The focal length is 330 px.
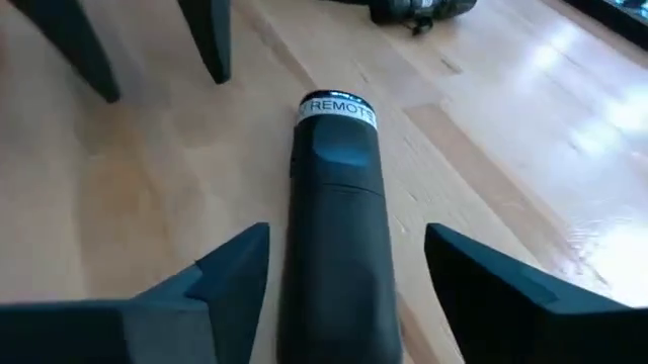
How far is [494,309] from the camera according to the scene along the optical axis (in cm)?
7.1

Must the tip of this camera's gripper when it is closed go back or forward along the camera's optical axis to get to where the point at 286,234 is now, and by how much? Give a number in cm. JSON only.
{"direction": "forward", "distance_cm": 4.8}

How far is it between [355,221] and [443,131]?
0.14m

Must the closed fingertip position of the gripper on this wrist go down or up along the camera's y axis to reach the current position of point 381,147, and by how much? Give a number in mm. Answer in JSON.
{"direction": "up", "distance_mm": 42}

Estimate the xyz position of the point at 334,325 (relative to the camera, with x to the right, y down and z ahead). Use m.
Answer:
(0.003, 0.048, 0.110)

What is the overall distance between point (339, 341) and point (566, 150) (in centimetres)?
25.0

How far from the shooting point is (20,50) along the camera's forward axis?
7.61 inches

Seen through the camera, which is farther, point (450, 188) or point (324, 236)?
point (450, 188)

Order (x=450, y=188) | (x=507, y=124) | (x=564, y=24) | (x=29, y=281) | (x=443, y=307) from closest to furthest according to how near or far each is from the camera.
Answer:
1. (x=443, y=307)
2. (x=29, y=281)
3. (x=450, y=188)
4. (x=507, y=124)
5. (x=564, y=24)

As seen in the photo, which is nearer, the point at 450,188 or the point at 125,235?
the point at 125,235

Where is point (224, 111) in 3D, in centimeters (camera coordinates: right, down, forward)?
(-6.2, -4.4, 20.0)

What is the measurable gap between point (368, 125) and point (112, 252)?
0.431 ft

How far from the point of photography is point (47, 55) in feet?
0.64

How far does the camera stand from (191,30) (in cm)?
16.0

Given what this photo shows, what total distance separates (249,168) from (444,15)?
237mm

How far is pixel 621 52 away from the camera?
0.42m

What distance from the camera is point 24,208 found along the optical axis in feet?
0.46

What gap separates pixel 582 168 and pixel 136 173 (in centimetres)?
29.9

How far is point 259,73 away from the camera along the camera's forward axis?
23.2cm

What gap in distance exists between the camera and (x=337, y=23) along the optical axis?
0.30m

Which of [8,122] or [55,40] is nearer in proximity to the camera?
[55,40]

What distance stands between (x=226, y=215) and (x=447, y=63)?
0.25m

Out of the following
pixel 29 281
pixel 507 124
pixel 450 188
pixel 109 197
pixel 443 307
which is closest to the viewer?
pixel 443 307

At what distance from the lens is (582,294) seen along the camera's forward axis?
6.2 centimetres

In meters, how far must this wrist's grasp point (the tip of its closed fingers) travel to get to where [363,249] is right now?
0.02

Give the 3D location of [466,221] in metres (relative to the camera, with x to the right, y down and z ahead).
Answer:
(0.080, 0.022, 0.187)

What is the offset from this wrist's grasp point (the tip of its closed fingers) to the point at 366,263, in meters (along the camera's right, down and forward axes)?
(0.005, 0.012, 0.016)
